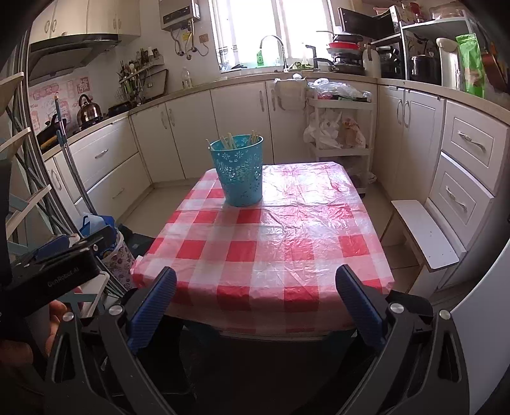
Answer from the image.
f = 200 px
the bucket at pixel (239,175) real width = 11.2 cm
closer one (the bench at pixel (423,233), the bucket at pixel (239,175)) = The bucket
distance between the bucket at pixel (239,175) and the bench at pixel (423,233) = 68.3 cm
